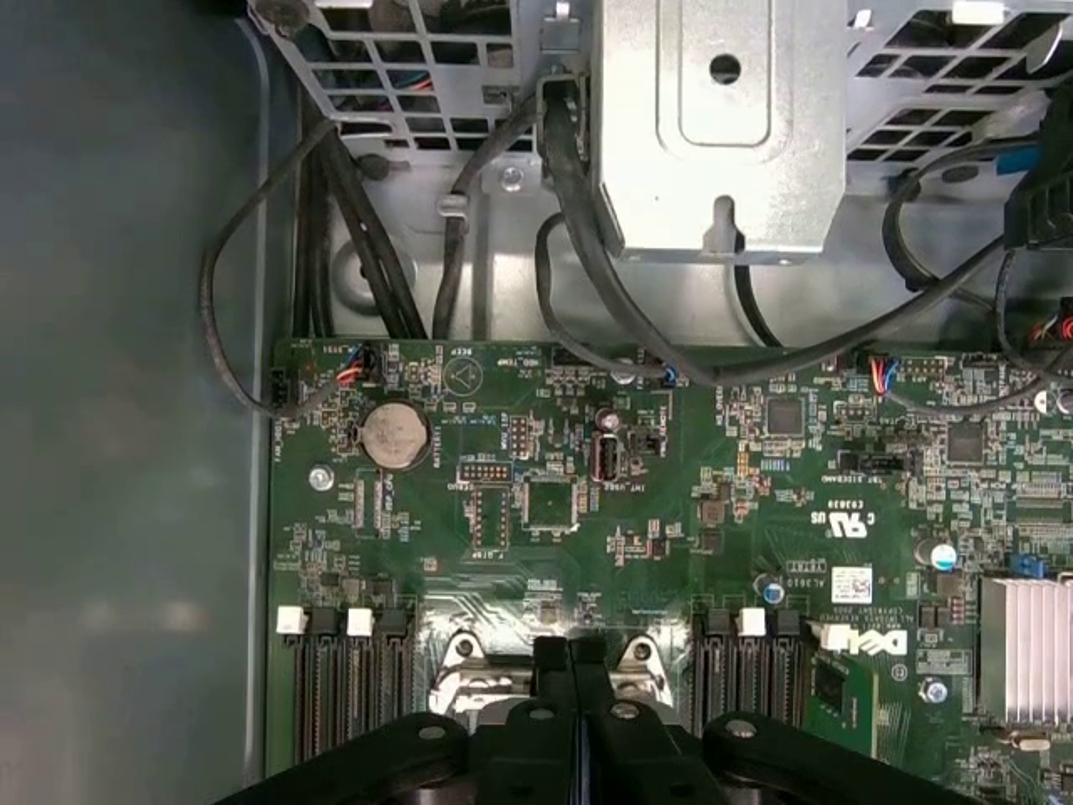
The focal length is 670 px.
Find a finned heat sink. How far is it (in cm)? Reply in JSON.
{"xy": [1025, 646], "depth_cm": 19.9}
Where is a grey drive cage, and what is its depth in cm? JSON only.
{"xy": [723, 135], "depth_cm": 12.9}
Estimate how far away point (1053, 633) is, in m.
0.199
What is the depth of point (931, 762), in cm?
20.8
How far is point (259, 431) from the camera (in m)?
0.204
